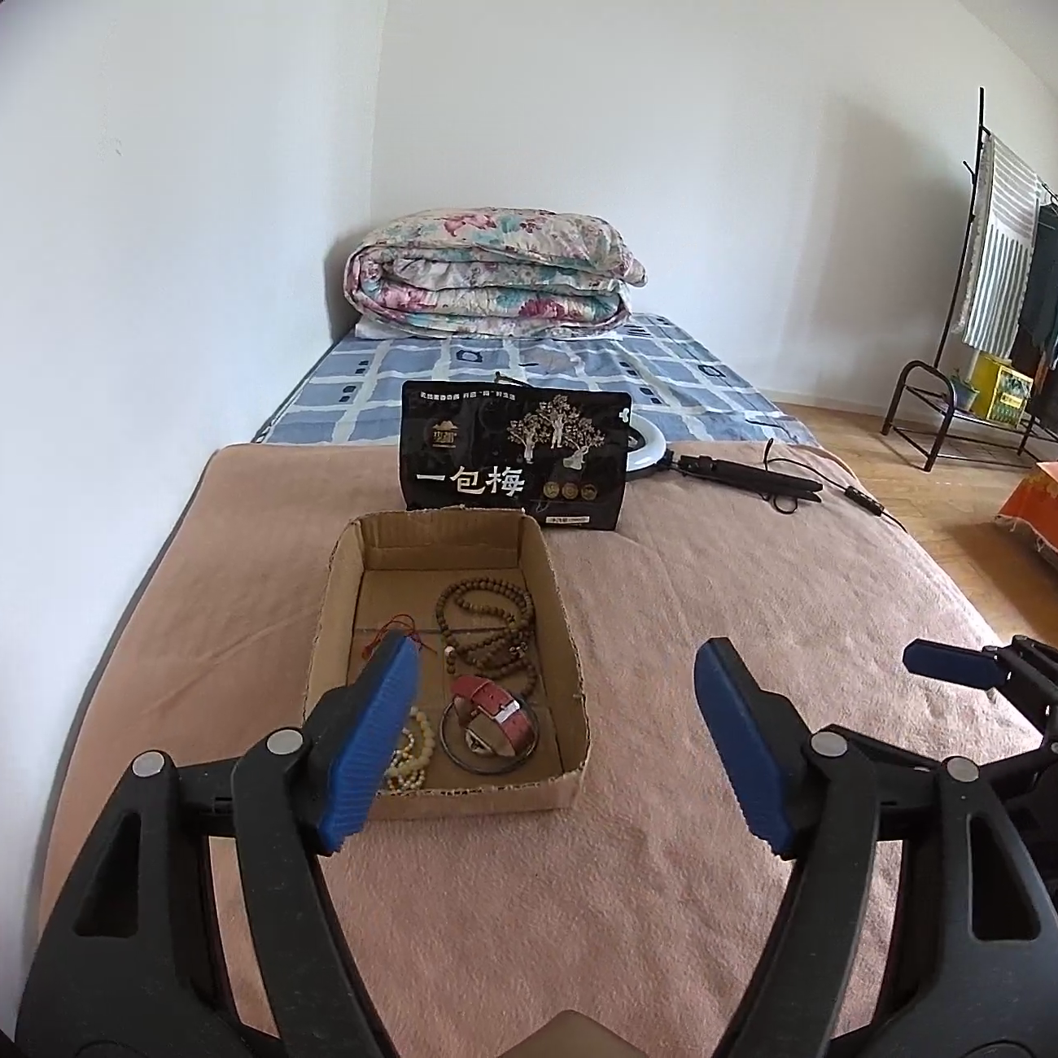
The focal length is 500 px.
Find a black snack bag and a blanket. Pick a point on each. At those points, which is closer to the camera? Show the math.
Black snack bag: pixel (539, 449), depth ≈ 51.3 cm
Blanket: pixel (502, 273), depth ≈ 111.7 cm
Compare the depths: 51.3 < 111.7
Closer: black snack bag
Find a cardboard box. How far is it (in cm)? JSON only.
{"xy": [398, 560], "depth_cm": 45.3}
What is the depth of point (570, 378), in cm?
99.5
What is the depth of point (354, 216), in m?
1.170
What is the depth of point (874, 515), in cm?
63.7
